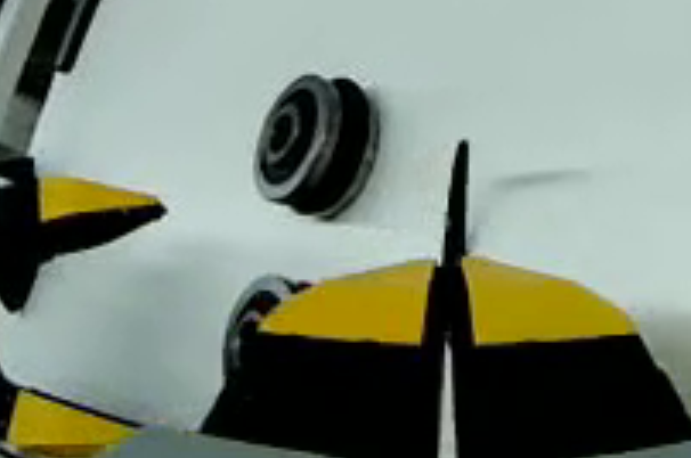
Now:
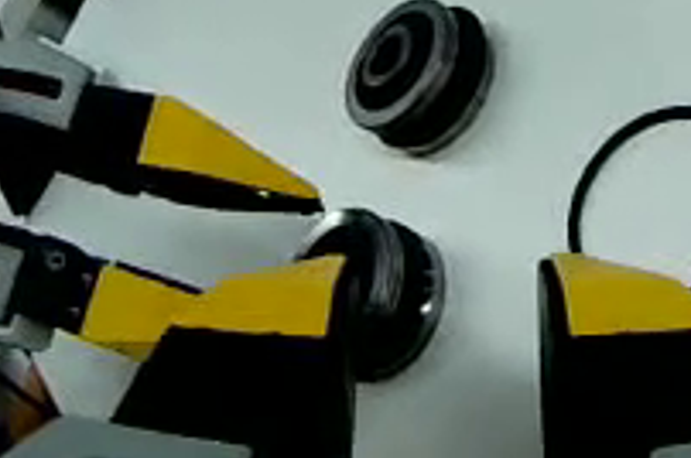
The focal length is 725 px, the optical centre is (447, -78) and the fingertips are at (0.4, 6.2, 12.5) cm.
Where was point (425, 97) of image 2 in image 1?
[317, 167]
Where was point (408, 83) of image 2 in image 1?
[300, 156]
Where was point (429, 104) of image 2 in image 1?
[321, 173]
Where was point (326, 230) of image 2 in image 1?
[246, 299]
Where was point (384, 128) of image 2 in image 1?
[287, 198]
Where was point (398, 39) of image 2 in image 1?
[289, 117]
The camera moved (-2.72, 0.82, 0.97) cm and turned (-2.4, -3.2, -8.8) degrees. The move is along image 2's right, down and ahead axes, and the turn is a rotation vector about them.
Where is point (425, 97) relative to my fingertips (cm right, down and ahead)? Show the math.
In image 1: (317, 167)
Lens distortion: too large to triangulate
Estimated depth ~ 18.1 cm
Right of the camera = (x - centre x) * depth / focal length = (425 - 447) * 18.1 / 725 = -0.5 cm
Down from the camera = (y - centre y) * depth / focal length = (97 - (-78)) * 18.1 / 725 = 4.4 cm
From the fingertips = (right, down, depth) - fingertips = (-0.5, 4.4, 18.1) - (0.4, 6.2, 12.5) = (-0.9, -1.8, 5.6) cm
Between the fingers? no
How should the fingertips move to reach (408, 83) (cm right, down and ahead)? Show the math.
In image 1: (300, 156)
Lens distortion: too large to triangulate
Estimated depth ~ 18.5 cm
Right of the camera = (x - centre x) * depth / focal length = (408 - 447) * 18.5 / 725 = -1.0 cm
Down from the camera = (y - centre y) * depth / focal length = (83 - (-78)) * 18.5 / 725 = 4.1 cm
From the fingertips = (right, down, depth) - fingertips = (-1.0, 4.1, 18.5) - (0.4, 6.2, 12.5) = (-1.4, -2.1, 6.0) cm
Between the fingers? no
